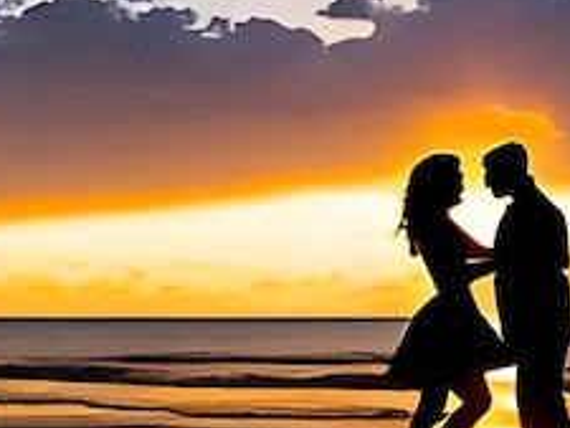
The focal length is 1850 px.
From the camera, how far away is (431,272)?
38.8 feet

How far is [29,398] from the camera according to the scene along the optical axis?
36.1 metres

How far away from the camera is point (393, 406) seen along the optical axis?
3211cm

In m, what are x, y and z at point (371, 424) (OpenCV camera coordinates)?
(1.24, 3.03, 26.62)

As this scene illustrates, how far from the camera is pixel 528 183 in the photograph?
11.6 metres

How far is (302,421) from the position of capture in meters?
27.5

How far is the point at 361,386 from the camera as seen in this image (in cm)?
4132

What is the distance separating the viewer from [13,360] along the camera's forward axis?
233 feet

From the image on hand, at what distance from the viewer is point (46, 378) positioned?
1858 inches

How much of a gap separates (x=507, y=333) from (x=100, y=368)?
143 feet

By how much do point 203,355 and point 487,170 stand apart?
215ft

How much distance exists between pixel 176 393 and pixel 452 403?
8.08 metres

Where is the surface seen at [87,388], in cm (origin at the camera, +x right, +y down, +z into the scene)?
(-437, 387, 4068)

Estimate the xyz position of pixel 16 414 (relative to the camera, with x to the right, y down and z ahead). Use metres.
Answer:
(-4.35, 3.24, 29.76)

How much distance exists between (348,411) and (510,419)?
2788 mm

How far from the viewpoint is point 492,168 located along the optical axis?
11622 mm
